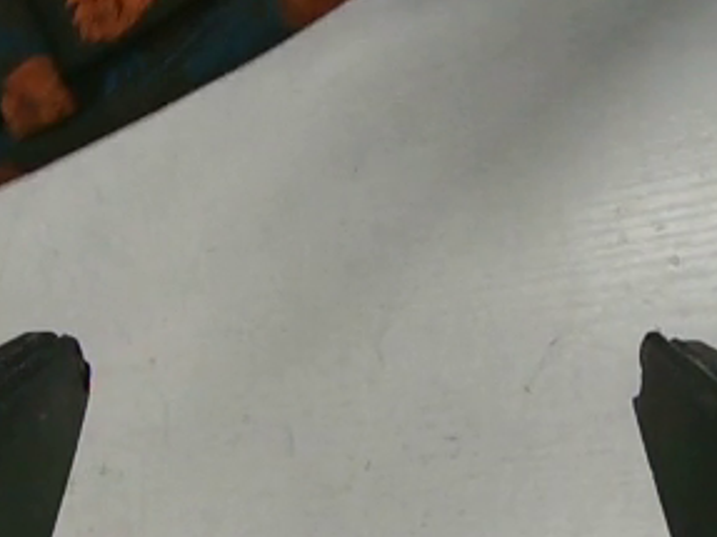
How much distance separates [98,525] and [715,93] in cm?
32.0

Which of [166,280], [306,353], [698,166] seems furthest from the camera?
[166,280]

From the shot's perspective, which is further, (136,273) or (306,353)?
(136,273)

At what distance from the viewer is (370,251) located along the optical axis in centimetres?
35.6

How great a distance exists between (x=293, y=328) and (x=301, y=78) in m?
0.10

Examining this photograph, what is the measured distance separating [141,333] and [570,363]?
19.9 cm

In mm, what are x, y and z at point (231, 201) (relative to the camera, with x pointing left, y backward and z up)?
(51, -396, 27)

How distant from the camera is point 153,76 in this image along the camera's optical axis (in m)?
0.22

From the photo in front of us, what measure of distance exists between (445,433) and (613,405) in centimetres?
6.1

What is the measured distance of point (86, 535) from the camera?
0.45 m

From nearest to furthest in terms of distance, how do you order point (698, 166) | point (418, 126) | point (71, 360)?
point (71, 360)
point (698, 166)
point (418, 126)

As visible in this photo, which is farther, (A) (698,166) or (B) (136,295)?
(B) (136,295)

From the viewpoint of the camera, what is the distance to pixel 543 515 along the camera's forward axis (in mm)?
319

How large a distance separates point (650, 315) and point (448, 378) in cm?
7.5

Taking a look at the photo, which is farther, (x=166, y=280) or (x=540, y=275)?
(x=166, y=280)

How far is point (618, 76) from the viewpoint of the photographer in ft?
0.98

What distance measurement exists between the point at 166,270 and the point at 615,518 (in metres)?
0.21

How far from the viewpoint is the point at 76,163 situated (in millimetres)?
454

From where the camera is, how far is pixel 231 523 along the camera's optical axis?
40.0 centimetres

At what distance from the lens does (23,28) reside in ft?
0.70

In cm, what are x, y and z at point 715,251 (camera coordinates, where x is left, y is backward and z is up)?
(-10.3, -28.4, 0.5)

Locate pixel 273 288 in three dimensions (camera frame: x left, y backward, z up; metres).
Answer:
(0.033, -0.384, -0.007)

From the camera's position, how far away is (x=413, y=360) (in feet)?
1.14
